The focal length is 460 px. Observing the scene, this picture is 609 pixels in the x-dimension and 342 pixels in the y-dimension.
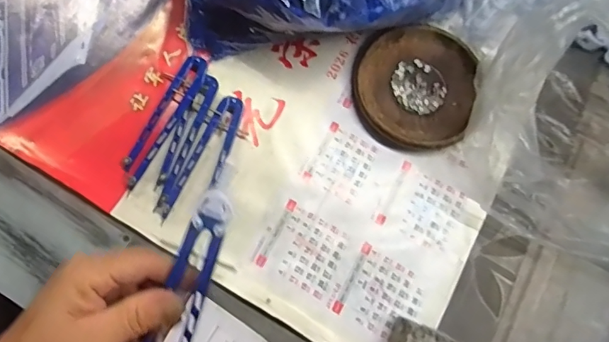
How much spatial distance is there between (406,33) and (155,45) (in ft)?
0.77

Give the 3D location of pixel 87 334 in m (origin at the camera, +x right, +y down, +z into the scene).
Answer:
(-0.124, 0.093, 0.255)

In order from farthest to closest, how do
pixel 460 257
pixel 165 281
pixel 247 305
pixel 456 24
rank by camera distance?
1. pixel 456 24
2. pixel 460 257
3. pixel 247 305
4. pixel 165 281

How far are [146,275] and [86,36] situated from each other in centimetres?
26.2

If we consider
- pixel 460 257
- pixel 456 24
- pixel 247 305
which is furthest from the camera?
pixel 456 24

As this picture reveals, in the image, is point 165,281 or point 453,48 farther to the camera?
point 453,48

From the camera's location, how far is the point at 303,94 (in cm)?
43.3

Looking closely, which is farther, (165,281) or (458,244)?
(458,244)

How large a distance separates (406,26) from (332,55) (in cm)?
6.9

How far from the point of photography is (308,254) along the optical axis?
1.319 ft

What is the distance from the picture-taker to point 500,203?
1.446 feet

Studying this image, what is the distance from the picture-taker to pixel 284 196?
40.9 centimetres

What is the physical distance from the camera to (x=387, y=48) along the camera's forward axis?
0.44m

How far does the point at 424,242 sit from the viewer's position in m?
0.42

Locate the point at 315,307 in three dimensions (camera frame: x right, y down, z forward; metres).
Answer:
(0.005, 0.109, 0.394)

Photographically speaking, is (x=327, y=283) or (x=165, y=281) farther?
(x=327, y=283)

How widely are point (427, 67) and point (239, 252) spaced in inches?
9.48

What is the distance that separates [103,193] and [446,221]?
11.60 inches

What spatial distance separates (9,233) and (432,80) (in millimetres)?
398

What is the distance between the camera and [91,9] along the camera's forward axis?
0.41 metres

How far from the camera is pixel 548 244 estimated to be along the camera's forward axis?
1.409 ft

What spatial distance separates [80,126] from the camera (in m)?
0.39

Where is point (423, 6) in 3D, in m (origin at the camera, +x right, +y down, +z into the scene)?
(0.097, -0.139, 0.402)
